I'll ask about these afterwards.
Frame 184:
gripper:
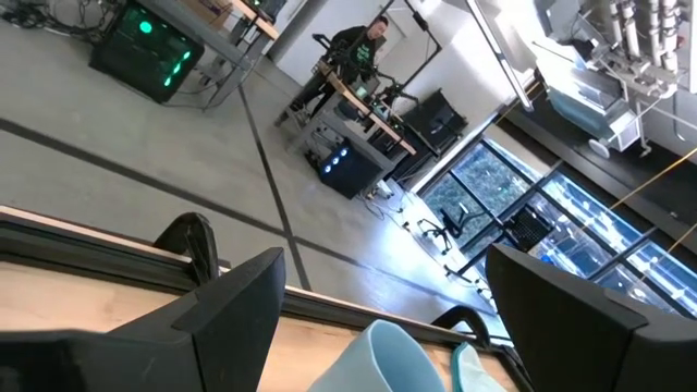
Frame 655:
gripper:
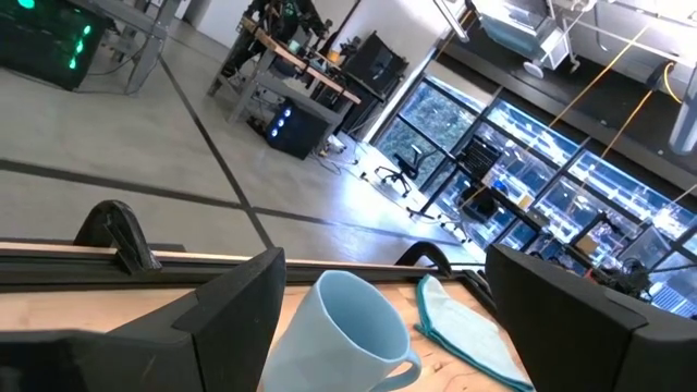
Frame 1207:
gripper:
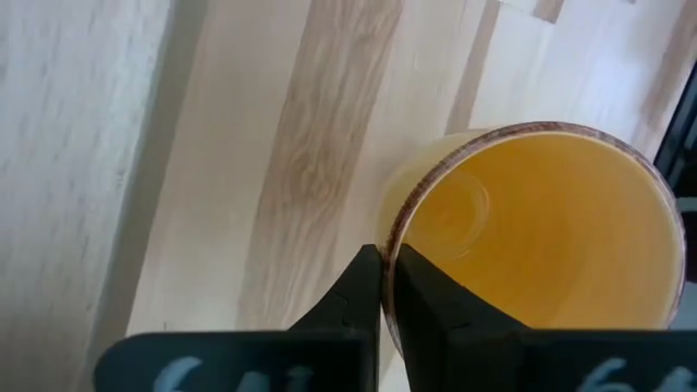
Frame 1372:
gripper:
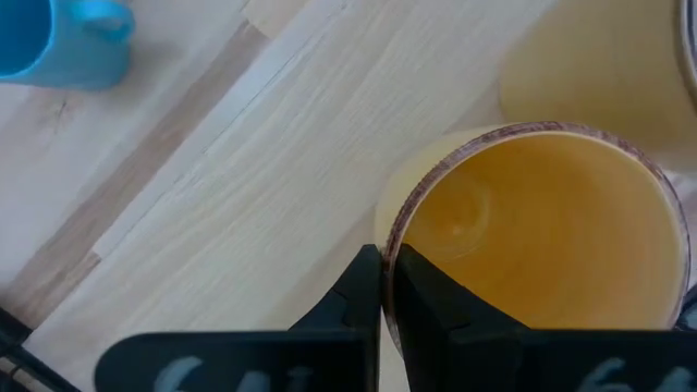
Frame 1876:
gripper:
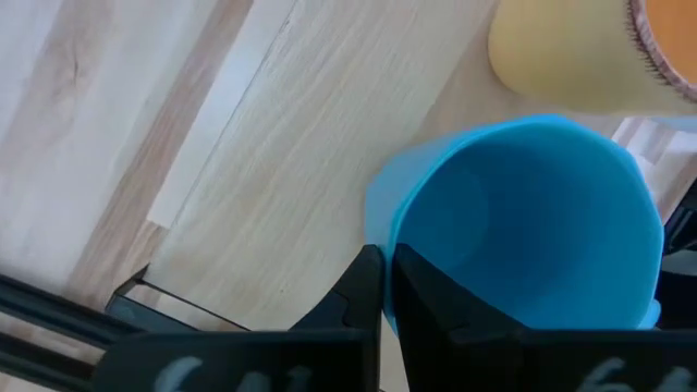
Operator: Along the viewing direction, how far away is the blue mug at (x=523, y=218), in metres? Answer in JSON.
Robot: {"value_m": 0.16}
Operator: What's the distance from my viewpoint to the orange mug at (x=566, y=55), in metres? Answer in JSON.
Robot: {"value_m": 0.13}
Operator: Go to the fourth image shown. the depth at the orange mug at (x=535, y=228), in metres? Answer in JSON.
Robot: {"value_m": 0.15}
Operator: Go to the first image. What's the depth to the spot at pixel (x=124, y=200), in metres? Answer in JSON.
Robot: {"value_m": 1.56}
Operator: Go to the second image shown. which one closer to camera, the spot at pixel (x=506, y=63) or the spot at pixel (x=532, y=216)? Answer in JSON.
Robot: {"value": "spot at pixel (x=532, y=216)"}
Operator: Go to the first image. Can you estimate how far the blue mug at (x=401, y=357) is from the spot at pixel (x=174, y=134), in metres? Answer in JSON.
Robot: {"value_m": 2.39}
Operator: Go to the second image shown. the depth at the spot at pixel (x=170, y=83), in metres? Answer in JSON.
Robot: {"value_m": 3.35}
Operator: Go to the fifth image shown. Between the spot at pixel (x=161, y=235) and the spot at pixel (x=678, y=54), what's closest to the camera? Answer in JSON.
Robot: {"value": "spot at pixel (x=678, y=54)"}
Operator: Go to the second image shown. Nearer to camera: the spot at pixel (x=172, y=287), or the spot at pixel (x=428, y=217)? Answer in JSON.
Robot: {"value": "spot at pixel (x=172, y=287)"}
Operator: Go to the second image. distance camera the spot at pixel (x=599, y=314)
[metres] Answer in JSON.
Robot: {"value_m": 0.06}
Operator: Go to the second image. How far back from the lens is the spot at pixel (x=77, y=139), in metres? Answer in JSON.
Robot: {"value_m": 1.84}
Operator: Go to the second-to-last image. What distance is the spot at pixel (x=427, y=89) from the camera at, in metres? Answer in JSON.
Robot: {"value_m": 0.20}
